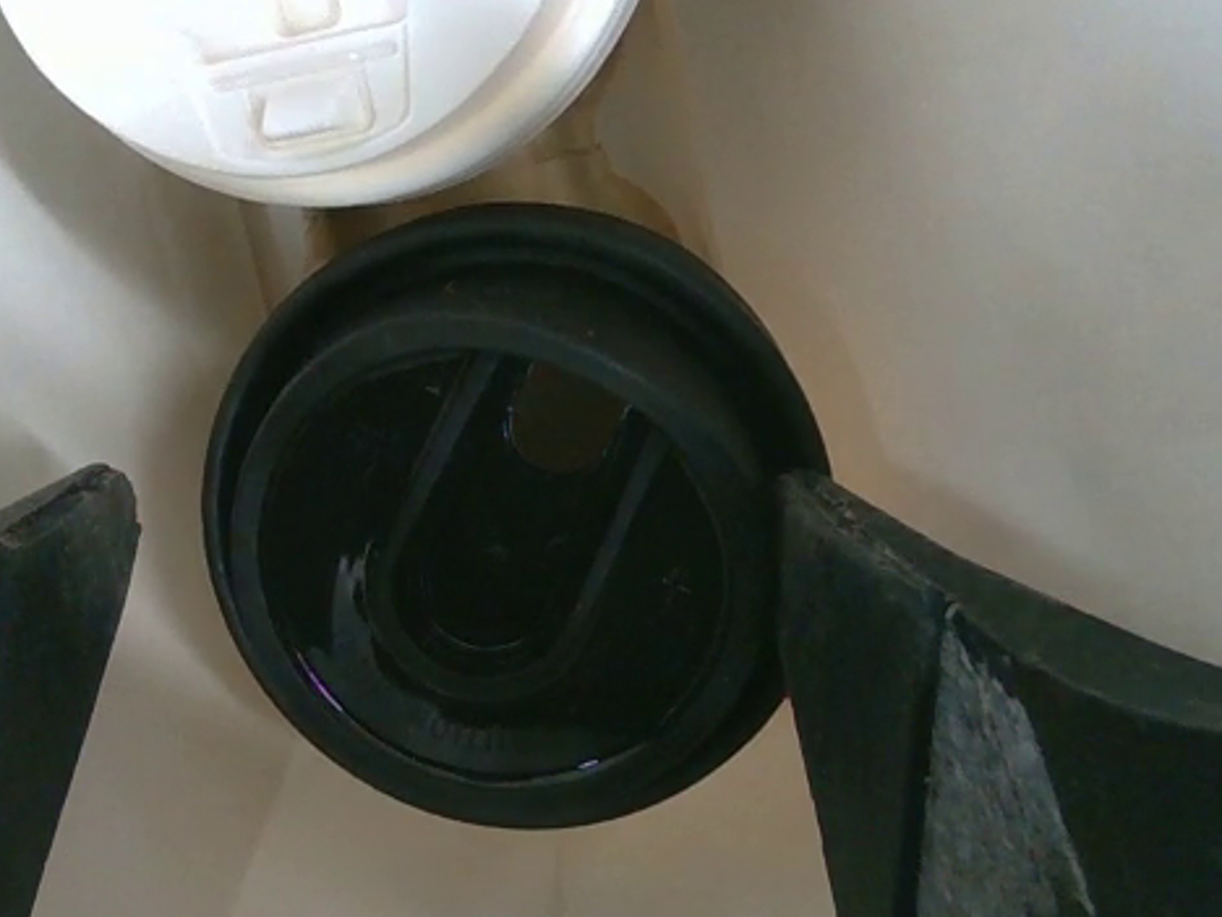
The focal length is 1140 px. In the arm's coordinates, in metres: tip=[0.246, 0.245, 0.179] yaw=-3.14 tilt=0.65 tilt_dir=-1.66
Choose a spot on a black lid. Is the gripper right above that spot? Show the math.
Black lid: at (518, 421)
Spot straight below the gripper: (440, 486)
Error right in the picture ~ 0.010 m
Error up in the picture ~ 0.008 m
Picture right, in the arm's axes = (cos(yaw), sin(yaw)) = (cos(-3.14), sin(-3.14)) = (-1.000, -0.002)
Picture up, in the arm's axes = (-sin(yaw), cos(yaw)) = (0.002, -1.000)
Move = error right * picture right + error up * picture up = 0.010 * (-1.000, -0.002) + 0.008 * (0.002, -1.000) = (-0.010, -0.008) m
New position = tip + move = (0.246, 0.245) + (-0.010, -0.008) = (0.236, 0.237) m
Length of the move = sqrt((-0.010)**2 + (-0.008)**2) = 0.013 m
Lined up (within 0.02 m)? 0.013 < 0.02, so yes
